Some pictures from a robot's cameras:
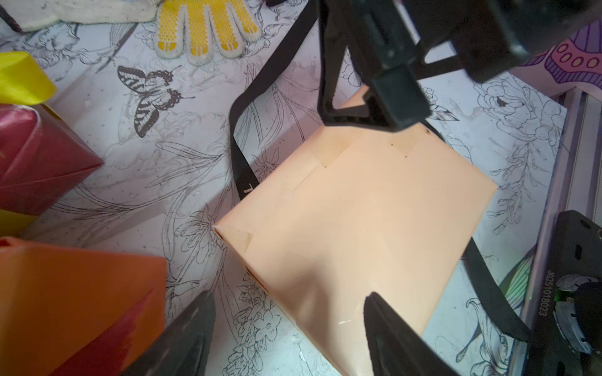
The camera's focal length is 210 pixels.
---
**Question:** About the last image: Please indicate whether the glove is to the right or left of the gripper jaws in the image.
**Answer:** Left.

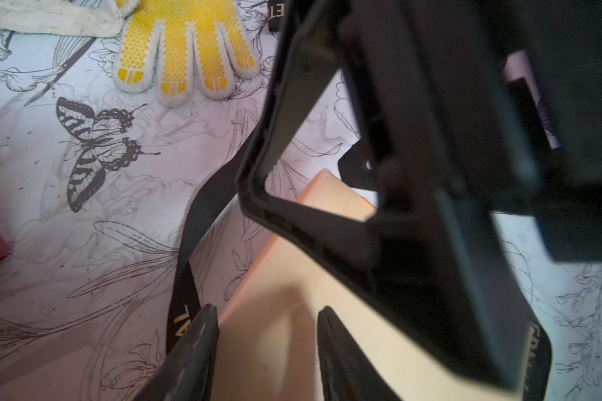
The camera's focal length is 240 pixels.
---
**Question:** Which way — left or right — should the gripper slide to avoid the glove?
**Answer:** Right.

